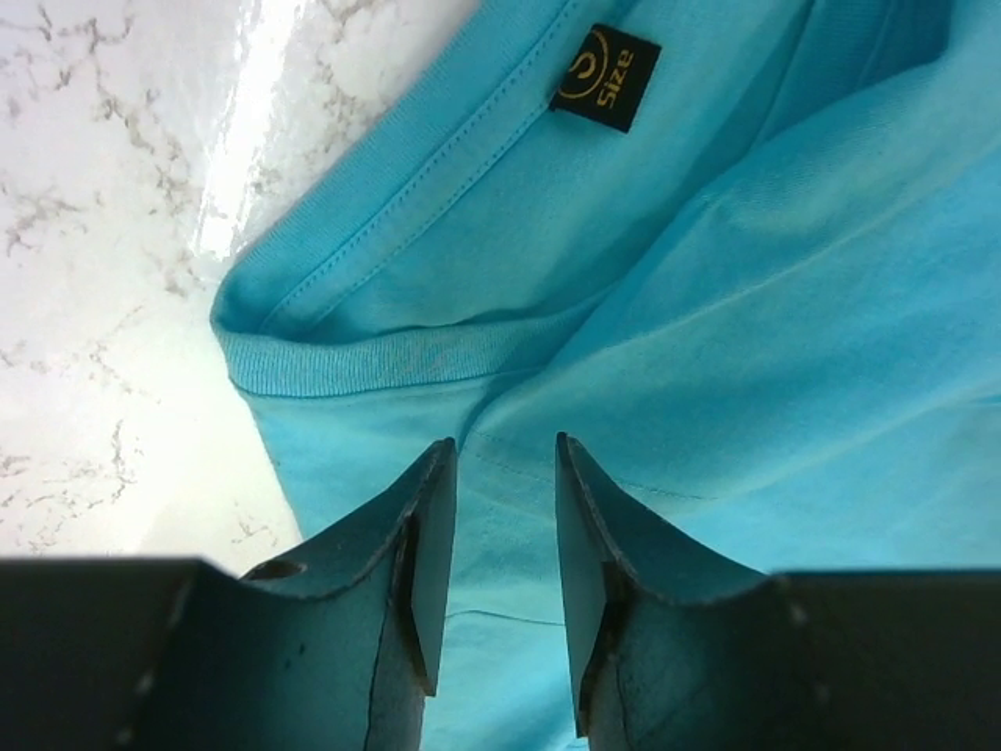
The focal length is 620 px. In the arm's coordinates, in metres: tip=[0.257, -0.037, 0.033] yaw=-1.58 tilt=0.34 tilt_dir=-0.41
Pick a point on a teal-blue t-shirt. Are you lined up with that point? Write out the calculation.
Teal-blue t-shirt: at (742, 290)
Going straight down, the gripper lands at: (493, 409)
Error right in the picture: about 0.061 m
Error up in the picture: about 0.034 m
Picture right, in the arm's axes = (cos(yaw), sin(yaw)) = (cos(-1.58), sin(-1.58)) = (-0.009, -1.000)
Picture up, in the arm's axes = (-sin(yaw), cos(yaw)) = (1.000, -0.009)
Move = error right * picture right + error up * picture up = 0.061 * (-0.009, -1.000) + 0.034 * (1.000, -0.009) = (0.033, -0.061) m
Goal = tip + move = (0.257, -0.037) + (0.033, -0.061) = (0.290, -0.098) m
Length of the move = sqrt(0.033^2 + (-0.061)^2) = 0.069 m
Lined up (within 0.02 m)? 0.069 >= 0.02, so no
